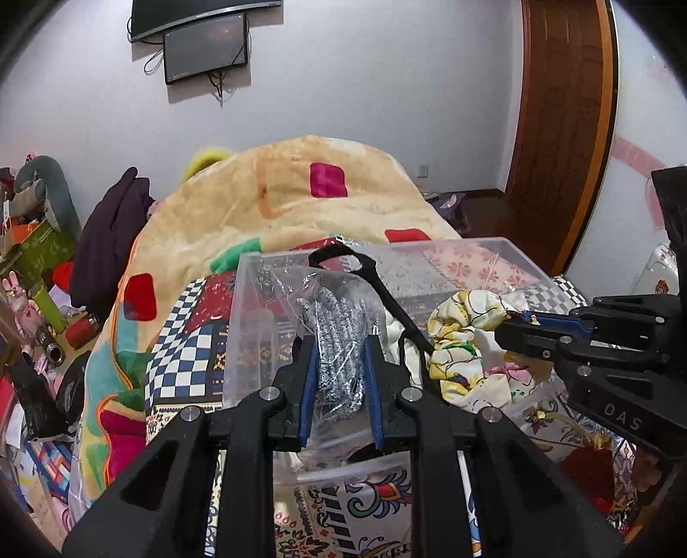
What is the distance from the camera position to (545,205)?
1.513 m

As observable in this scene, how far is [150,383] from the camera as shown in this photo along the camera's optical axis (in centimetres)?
18.3

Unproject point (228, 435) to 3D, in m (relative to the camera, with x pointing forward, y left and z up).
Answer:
(0.062, 0.034, -0.046)

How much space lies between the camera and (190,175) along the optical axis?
1107mm

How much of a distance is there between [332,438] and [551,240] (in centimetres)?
210.8

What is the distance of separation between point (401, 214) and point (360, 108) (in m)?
1.031

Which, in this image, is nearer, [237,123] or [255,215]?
[255,215]

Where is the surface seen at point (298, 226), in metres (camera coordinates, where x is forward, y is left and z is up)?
(0.436, 0.077, 0.085)

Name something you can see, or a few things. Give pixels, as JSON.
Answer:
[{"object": "wooden door", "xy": [558, 129]}, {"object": "clear plastic bin", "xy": [472, 251]}]

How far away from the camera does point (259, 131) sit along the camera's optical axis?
1.140 metres

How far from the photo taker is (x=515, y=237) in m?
1.529

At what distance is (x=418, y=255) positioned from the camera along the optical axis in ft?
0.740

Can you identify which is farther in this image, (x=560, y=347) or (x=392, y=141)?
(x=392, y=141)

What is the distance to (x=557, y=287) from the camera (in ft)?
0.571

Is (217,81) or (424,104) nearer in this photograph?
(217,81)

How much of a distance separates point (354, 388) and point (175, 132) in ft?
4.632

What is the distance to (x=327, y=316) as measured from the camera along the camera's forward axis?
12.8 centimetres

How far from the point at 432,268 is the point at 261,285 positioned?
0.151 m
